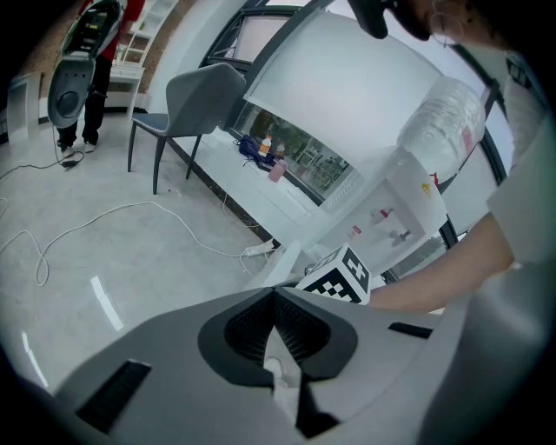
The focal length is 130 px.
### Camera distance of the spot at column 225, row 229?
Approximately 84.6 cm.

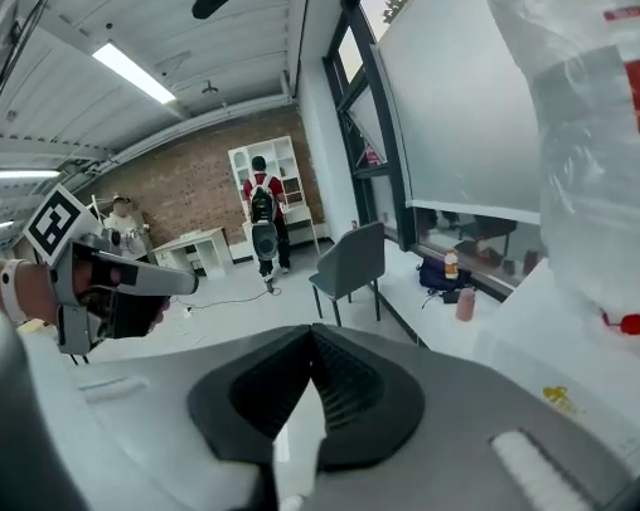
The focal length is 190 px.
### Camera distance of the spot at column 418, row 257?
Approximately 136.8 cm.

